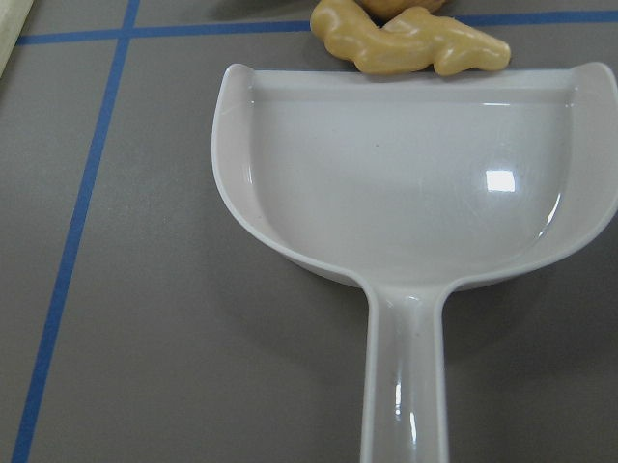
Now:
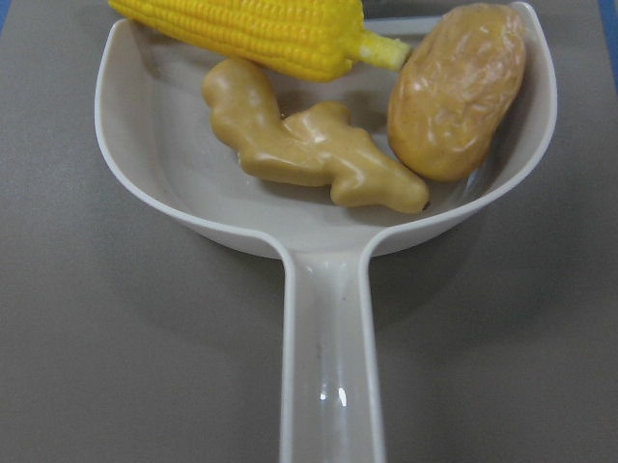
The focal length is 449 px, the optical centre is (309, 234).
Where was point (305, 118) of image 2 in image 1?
moved
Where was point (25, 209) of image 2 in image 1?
[147, 256]
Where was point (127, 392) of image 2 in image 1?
[244, 422]
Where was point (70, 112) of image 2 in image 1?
[182, 167]
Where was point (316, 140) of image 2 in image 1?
moved
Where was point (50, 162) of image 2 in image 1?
[167, 213]
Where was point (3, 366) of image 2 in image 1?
[135, 396]
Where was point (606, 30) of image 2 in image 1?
out of view
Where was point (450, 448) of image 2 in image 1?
out of view
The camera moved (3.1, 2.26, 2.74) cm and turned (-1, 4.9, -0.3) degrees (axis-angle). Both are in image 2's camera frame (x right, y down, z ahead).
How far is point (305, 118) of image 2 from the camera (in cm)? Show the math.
Same point in image 1: it moved, so can't triangulate
Estimated depth ≈ 22.2 cm
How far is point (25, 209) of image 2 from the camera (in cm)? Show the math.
Same point in image 1: (147, 256)
Lens distortion: small
Corrected for the turn = (147, 256) rotated by (1, -4.9, 0.3) degrees = (102, 248)
Shift in x = 102 - 25 = 77 px
Pixels from centre = 102 - 309 = -207 px
Depth = (focal length * move right - pixels from centre * move ahead) / shift = (449 * 3.1 - (-207) * 2.74) / 77 = (1391.9 - (-567.18)) / 77 = 1959.08 / 77 = 25.4 cm
